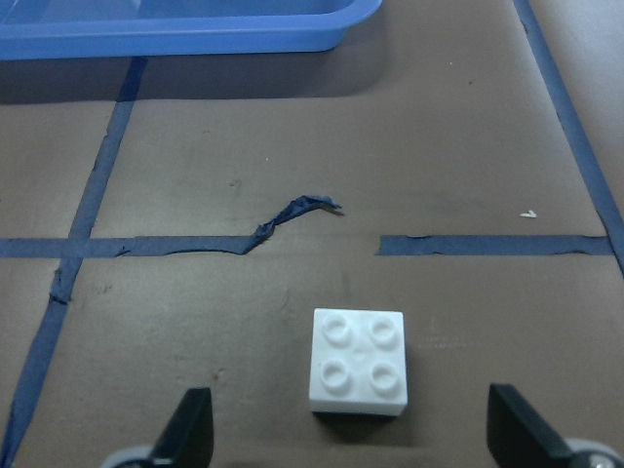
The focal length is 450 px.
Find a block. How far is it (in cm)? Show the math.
Position in the image: (358, 345)
Edge pixels: (357, 413), (362, 310)
Apparent span = √((362 − 357)² + (413 − 310)²) = 103 px
Real span ≈ 3.4 cm
Distance = focal length × real span ÷ apparent span = 450 × 3.4 ÷ 103 = 14.9 cm
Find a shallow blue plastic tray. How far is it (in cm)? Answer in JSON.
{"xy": [37, 28], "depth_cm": 23.7}
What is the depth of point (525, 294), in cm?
18.4
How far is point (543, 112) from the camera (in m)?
0.24
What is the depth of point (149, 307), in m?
0.19
